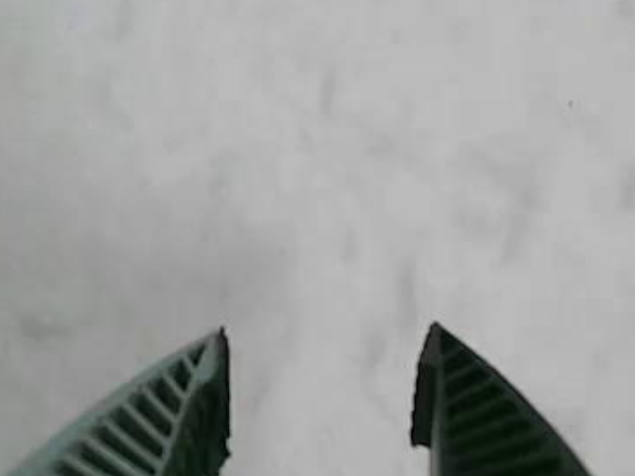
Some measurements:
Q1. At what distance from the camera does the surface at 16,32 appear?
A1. It's about 18.6 cm away.

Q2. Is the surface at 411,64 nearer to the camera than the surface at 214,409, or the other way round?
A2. Pretty sure it's the surface at 214,409.

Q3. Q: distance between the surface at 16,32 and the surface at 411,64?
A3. They're about 9.4 cm apart.

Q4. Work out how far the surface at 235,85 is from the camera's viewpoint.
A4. That's 18.1 cm.

